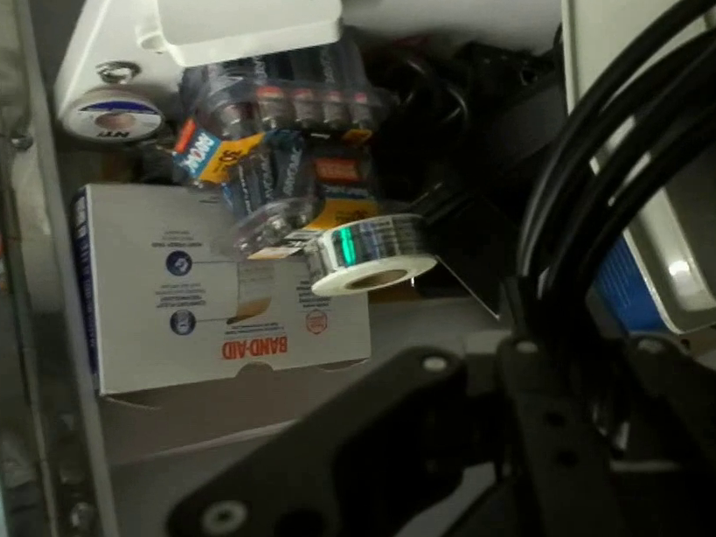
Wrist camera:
Would you say the spot at pixel (x=114, y=326) sits under 0.1 meters away from the camera? Return a boolean. Answer: False
Would you say the spot at pixel (x=128, y=451) sits under 0.1 meters away from the camera? Return a boolean. Answer: False
Would you say the spot at pixel (x=634, y=285) sits under 0.6 meters away from the camera? Return a boolean. Answer: True
Would you say the spot at pixel (x=4, y=309) sits under 0.15 meters away from the camera? Return a boolean. Answer: False
Would you say the spot at pixel (x=552, y=210) sits under 0.28 meters away from the camera? Return a boolean. Answer: True
Would you say the spot at pixel (x=653, y=213) sits under 0.13 meters away from the camera? Return a boolean. Answer: False
Find the distance between the spot at pixel (x=634, y=285) and the spot at pixel (x=128, y=451). Use metres. Answer: ~0.251 meters
Camera-to-spot at pixel (x=214, y=245) range? Use metres. Answer: Close to 0.346 meters.
